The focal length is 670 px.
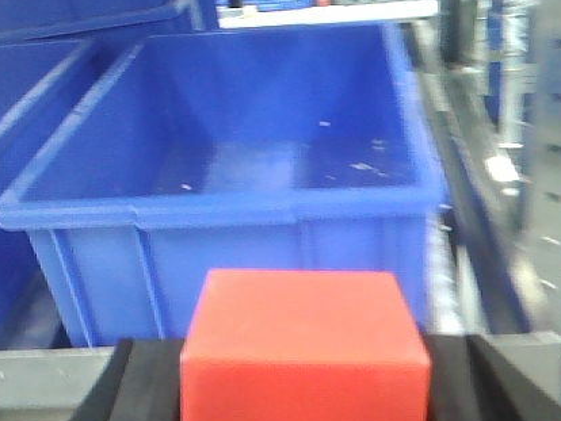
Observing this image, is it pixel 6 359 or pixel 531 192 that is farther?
pixel 531 192

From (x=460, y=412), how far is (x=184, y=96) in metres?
0.855

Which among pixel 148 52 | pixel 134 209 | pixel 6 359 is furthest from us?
pixel 148 52

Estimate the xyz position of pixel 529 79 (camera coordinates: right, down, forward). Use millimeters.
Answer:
(233, -123, 626)

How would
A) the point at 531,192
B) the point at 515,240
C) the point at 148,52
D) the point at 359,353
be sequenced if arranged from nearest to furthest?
the point at 359,353, the point at 531,192, the point at 515,240, the point at 148,52

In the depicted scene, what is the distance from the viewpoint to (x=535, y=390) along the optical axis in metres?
0.090

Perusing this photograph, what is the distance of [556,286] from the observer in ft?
2.215

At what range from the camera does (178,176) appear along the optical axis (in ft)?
2.966

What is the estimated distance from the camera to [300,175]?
2.878ft

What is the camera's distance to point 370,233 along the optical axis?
1.639ft

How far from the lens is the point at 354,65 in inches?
34.26

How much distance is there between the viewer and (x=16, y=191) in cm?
54.7

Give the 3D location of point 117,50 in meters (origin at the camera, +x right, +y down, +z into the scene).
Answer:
(-0.216, -0.213, 0.899)

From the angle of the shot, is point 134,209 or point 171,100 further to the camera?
point 171,100

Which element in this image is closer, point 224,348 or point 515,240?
point 224,348

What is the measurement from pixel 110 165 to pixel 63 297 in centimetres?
19.3

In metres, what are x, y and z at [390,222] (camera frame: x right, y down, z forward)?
(0.082, 0.009, 0.496)

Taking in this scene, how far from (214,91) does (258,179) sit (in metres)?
0.134

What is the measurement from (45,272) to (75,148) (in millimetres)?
143

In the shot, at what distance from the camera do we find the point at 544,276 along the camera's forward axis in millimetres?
676

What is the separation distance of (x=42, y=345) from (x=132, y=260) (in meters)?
0.175

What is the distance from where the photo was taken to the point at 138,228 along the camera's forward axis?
0.500 meters

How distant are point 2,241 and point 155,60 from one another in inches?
13.36
